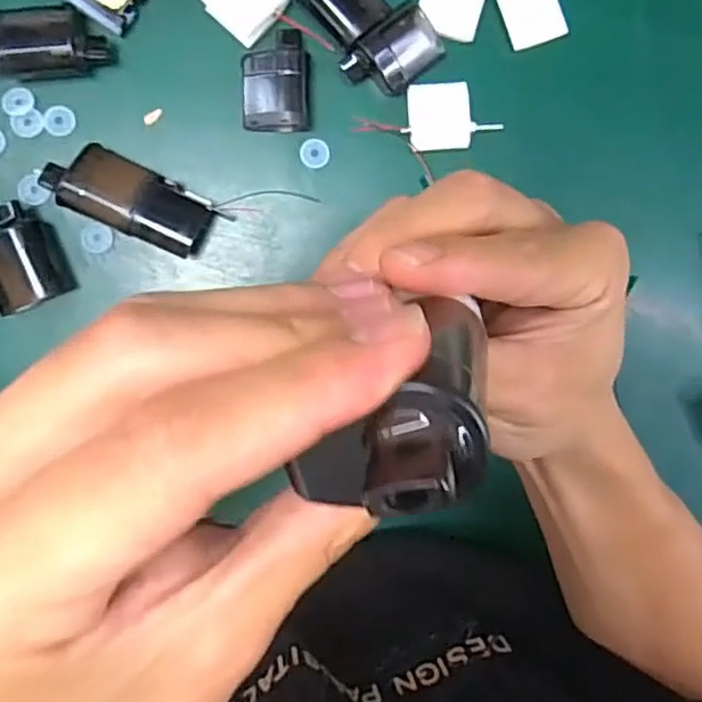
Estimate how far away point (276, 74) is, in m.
0.37
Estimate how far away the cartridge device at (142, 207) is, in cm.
37.3
